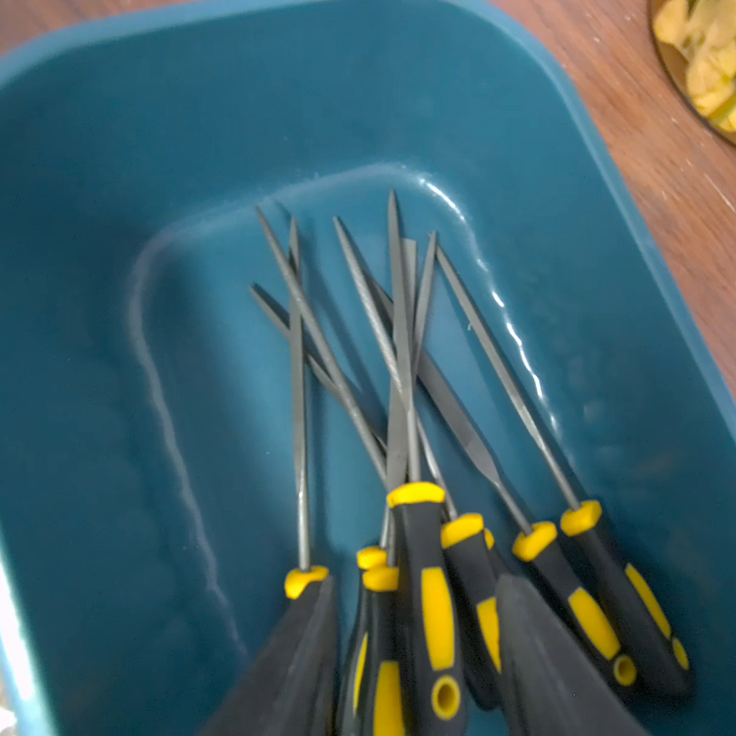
Q: What is the remaining forward travel for the fingers to reach the storage box seen at x=15, y=286?
A: 0.035 meters
Q: Which way is the storage box seen at x=15, y=286 from the gripper, left or right?
A: Left
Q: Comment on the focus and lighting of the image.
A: The image is slightly soft, with bright reflections on the glossy plastic and blurry gripper fingers in the foreground.
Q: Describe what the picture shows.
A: A set of thin metal files with black and yellow handles lies in a teal plastic bin on a wooden surface, with dark gripper fingers reaching in from the bottom edge.
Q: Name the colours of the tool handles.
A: Black and yellow.
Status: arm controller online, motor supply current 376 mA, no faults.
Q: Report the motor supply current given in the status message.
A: The motor supply current is 376 mA.
